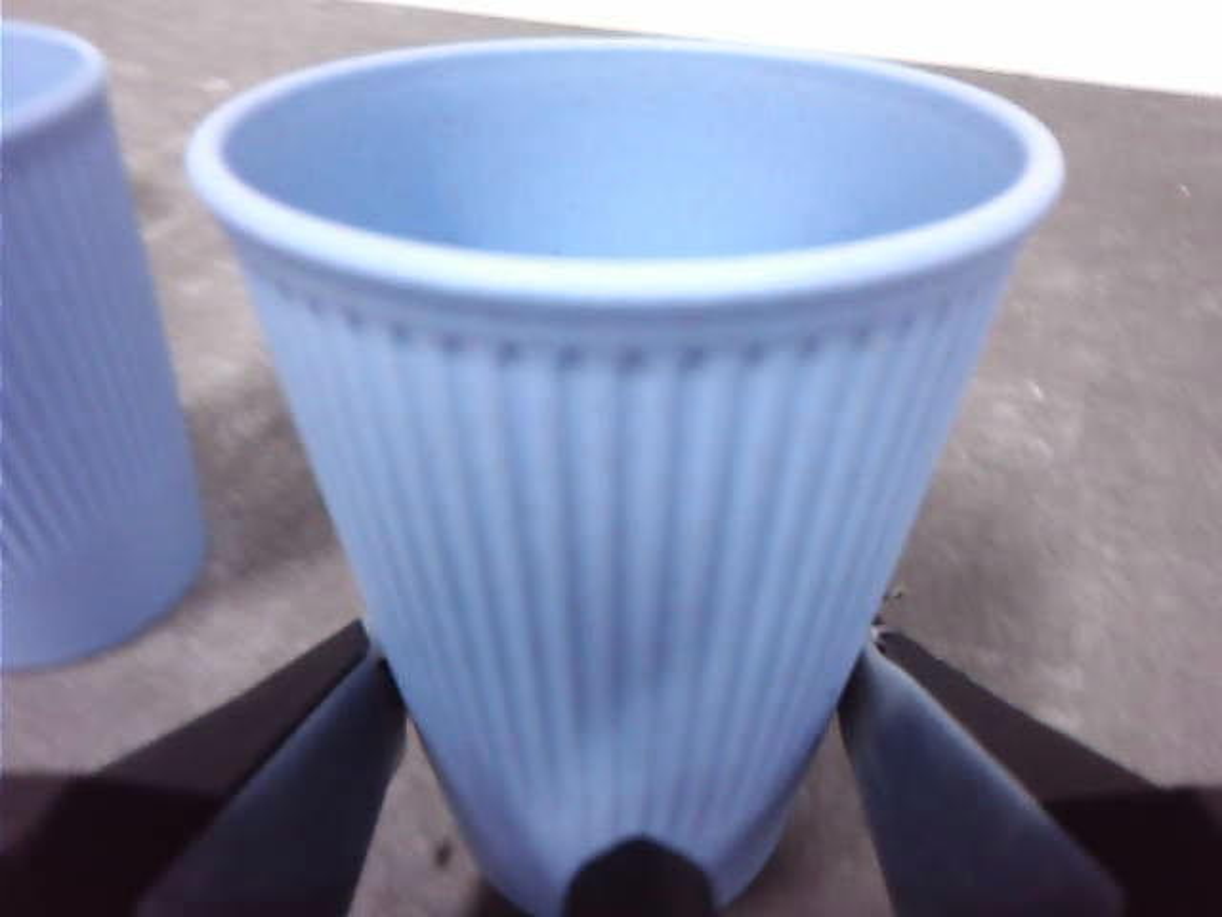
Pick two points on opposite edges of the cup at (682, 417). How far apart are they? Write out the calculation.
Real size ~ 6.1 cm
Endpoints: (348, 550), (1000, 292)
Size in the image = sqrt((1000 - 348)**2 + (550 - 292)**2) = 701 px
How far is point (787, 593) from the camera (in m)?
0.075
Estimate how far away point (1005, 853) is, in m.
0.084
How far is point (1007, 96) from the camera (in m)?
0.456
